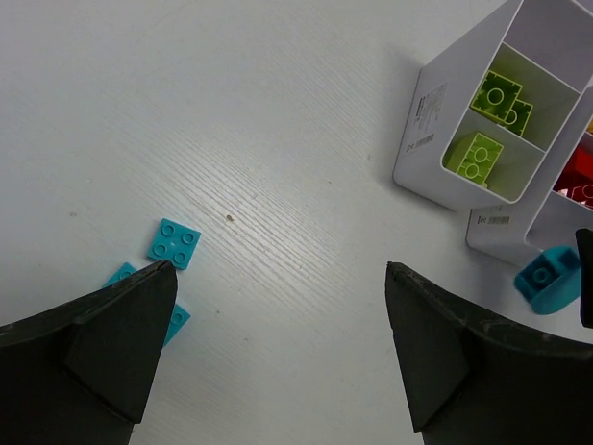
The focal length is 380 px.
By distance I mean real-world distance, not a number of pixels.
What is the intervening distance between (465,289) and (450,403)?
1.147 ft

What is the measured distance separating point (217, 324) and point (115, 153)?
161 millimetres

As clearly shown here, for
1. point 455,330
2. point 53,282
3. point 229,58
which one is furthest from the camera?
point 229,58

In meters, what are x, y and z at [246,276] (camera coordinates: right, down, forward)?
(-0.043, 0.046, 0.325)

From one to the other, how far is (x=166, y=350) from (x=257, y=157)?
179 millimetres

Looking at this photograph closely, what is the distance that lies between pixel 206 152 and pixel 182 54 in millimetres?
88

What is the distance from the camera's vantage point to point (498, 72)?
1.077 feet

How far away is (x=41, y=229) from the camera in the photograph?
27.5 cm

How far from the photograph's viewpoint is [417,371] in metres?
0.111

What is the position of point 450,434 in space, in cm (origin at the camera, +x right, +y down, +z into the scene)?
(3.7, 5.1, 8.8)

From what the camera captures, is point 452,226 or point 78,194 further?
point 452,226

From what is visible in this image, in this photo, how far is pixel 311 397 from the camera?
333mm

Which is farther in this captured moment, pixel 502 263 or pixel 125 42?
pixel 502 263

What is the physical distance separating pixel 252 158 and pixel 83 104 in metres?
0.140

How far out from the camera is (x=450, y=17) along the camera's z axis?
1.427ft

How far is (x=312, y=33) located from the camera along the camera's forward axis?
371 millimetres

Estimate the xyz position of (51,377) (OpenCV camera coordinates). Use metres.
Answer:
(-0.048, 0.031, 0.073)

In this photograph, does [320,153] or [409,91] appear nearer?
[320,153]

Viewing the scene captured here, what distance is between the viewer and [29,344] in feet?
0.221

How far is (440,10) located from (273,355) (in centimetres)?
41.6

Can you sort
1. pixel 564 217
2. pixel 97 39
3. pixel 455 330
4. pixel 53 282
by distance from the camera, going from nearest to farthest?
pixel 455 330 < pixel 53 282 < pixel 97 39 < pixel 564 217

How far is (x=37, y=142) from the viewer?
11.03 inches

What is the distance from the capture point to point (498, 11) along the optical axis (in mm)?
313
